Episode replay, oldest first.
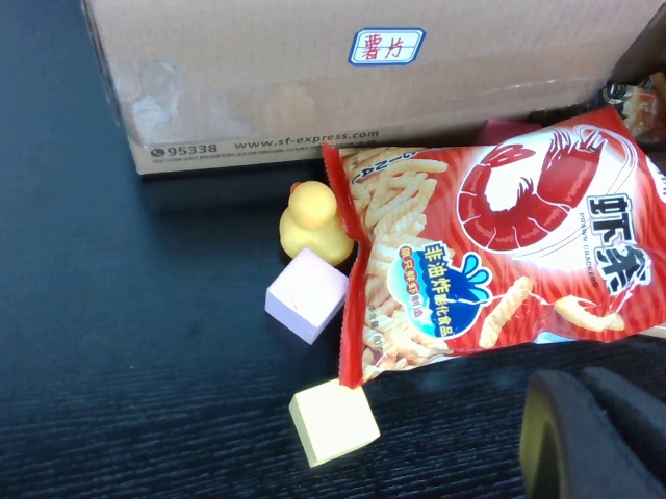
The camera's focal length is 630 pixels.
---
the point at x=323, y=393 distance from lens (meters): 0.336
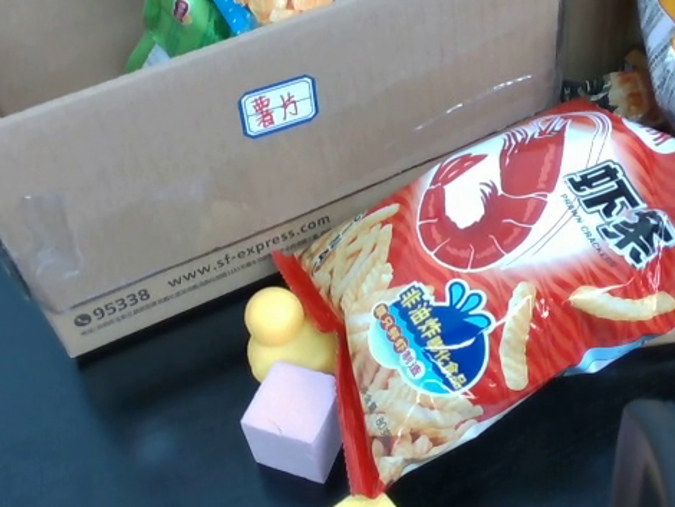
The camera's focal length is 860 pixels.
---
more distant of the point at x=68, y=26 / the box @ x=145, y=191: point at x=68, y=26
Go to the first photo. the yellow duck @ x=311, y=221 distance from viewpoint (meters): 0.387
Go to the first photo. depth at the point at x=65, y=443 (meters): 0.344
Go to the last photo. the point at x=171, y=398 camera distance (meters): 0.452
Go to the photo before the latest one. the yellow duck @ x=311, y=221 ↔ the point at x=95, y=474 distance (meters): 0.186
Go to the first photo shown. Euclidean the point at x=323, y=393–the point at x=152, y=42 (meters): 0.197
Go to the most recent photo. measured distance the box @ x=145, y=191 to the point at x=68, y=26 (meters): 0.230
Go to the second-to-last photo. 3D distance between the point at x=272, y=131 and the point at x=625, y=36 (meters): 0.218
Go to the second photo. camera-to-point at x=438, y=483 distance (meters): 0.398
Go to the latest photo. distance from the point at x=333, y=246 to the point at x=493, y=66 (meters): 0.128
